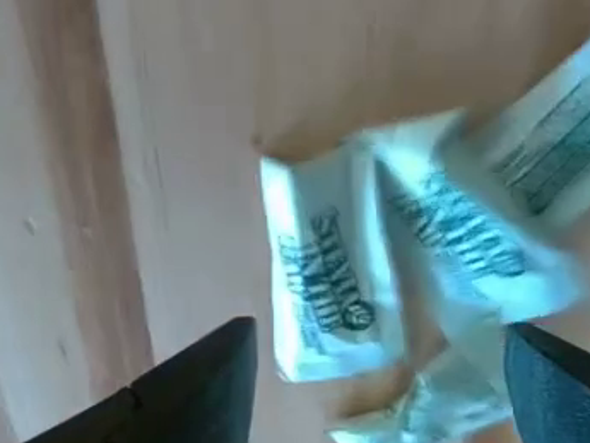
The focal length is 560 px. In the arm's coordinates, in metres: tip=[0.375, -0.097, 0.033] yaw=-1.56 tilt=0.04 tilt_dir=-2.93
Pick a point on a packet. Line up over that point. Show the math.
Packet: at (332, 277)
Spot straight below the gripper: (380, 286)
Gap right in the picture: about -0.012 m
Gap up in the picture: about 0.003 m
Picture right, in the arm's axes = (cos(yaw), sin(yaw)) = (cos(-1.56), sin(-1.56)) = (0.011, -1.000)
Picture up, in the arm's axes = (-sin(yaw), cos(yaw)) = (1.000, 0.011)
Move = gap right * picture right + gap up * picture up = -0.012 * (0.011, -1.000) + 0.003 * (1.000, 0.011) = (0.003, 0.012) m
Goal = tip + move = (0.375, -0.097) + (0.003, 0.012) = (0.378, -0.085) m
Distance to move = sqrt(0.003^2 + 0.012^2) = 0.012 m
Lined up to begin with (within 0.02 m)? 0.012 < 0.02, so yes
